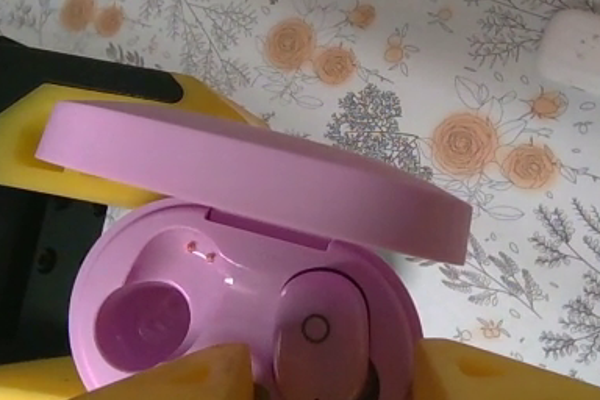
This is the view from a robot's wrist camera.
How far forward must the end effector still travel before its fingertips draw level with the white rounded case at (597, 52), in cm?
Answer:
25.9 cm
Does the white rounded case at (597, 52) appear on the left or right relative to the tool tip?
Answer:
right
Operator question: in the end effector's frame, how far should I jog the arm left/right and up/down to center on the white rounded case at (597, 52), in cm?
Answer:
right: 15.4 cm and down: 2.9 cm
